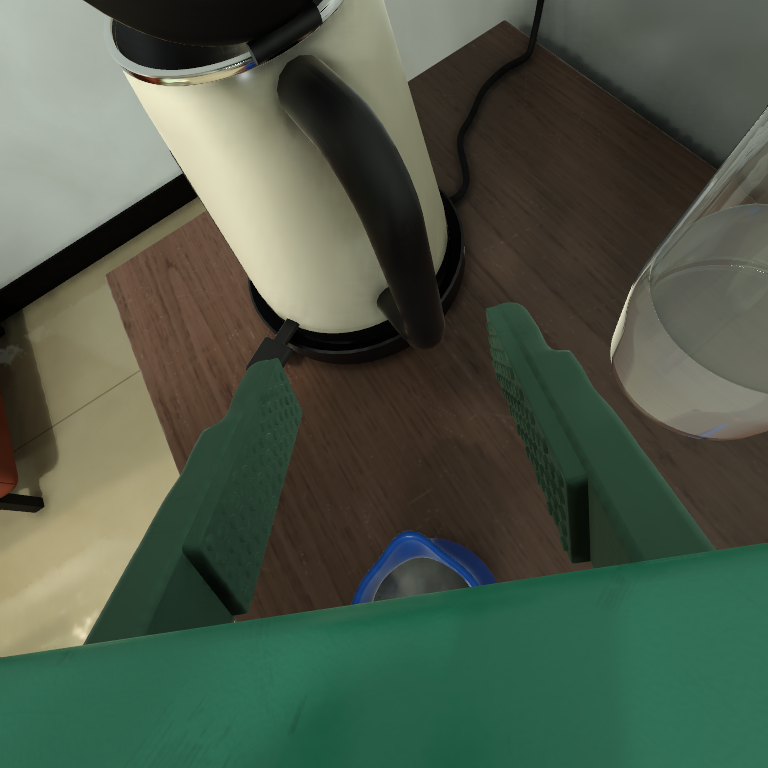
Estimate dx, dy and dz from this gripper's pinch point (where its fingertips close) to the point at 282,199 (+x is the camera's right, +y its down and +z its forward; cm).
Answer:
(-5.1, -8.1, 7.5)

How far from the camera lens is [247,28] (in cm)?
15.3

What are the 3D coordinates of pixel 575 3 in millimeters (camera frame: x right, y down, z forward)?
(166, -329, 389)

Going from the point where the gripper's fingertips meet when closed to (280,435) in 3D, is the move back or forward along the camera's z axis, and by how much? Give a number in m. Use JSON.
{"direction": "back", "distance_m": 0.019}

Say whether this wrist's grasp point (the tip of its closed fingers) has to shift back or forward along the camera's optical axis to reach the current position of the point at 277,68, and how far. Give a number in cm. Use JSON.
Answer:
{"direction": "forward", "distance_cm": 2.7}

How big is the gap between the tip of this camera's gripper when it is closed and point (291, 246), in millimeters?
133

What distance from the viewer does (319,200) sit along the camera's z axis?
0.737ft

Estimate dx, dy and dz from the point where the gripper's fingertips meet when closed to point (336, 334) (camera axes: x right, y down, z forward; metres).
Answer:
(-0.036, -0.026, 0.183)

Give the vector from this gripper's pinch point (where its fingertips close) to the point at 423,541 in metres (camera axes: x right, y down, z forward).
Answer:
(0.017, 0.081, 0.055)

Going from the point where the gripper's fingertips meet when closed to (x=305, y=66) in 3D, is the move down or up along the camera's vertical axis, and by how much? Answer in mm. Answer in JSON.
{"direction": "up", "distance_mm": 109}

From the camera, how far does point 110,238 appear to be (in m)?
1.609

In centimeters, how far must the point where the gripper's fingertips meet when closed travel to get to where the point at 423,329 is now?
9.4

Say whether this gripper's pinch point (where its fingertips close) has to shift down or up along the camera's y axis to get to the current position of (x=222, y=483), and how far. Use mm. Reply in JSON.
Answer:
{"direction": "down", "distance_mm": 31}

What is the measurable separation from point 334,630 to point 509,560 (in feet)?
0.865

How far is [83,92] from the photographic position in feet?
4.121

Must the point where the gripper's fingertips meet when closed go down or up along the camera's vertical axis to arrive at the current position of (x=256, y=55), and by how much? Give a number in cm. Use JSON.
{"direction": "up", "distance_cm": 10.7}

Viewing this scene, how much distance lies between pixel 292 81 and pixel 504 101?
32.2 centimetres

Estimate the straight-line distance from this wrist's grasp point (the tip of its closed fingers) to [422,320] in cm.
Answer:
8.7

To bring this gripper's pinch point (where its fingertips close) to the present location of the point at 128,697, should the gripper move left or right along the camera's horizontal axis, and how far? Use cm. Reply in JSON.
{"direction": "left", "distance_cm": 2.7}

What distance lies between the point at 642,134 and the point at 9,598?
1.731 metres
